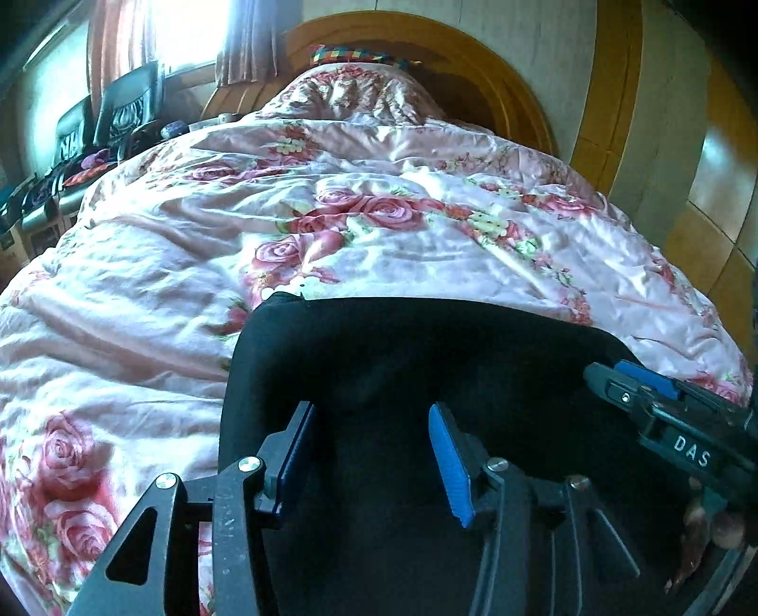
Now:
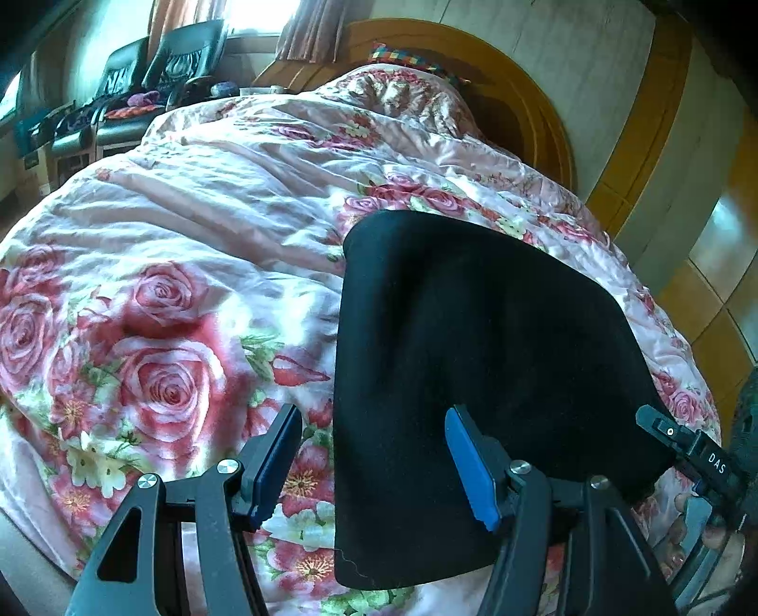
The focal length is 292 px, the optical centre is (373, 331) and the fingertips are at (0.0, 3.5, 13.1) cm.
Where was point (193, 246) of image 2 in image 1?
[81, 384]
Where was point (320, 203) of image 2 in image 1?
[226, 265]
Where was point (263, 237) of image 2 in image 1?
[149, 347]
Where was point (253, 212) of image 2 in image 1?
[138, 315]
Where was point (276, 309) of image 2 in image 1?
[161, 456]
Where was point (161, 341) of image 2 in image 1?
[74, 504]
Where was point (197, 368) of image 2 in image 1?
[105, 534]
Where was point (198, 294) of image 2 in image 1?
[87, 449]
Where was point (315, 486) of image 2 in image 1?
out of view
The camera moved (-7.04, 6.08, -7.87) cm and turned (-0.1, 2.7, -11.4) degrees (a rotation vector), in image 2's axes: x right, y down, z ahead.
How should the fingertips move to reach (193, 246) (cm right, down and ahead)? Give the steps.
Match in image 1: (81, 384)
Lens distortion: too large to triangulate
Estimated depth ≈ 19.0 cm
Right of the camera ≈ -14.0 cm
Down from the camera ≈ -6.6 cm
Offset = (right, down, depth) - fingertips = (-14.0, -6.6, 19.0) - (0.0, 3.5, 13.1) = (-14.0, -10.1, 5.9) cm
Between the fingers? no
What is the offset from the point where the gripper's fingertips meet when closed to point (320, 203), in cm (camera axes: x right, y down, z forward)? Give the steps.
Match in image 1: (226, 265)
Lens distortion: too large to triangulate
Estimated depth ≈ 31.3 cm
Right of the camera ≈ -6.1 cm
Down from the camera ≈ -14.9 cm
Offset = (right, down, depth) - fingertips = (-6.1, -14.9, 31.3) - (0.0, 3.5, 13.1) = (-6.1, -18.4, 18.2) cm
Between the fingers? no
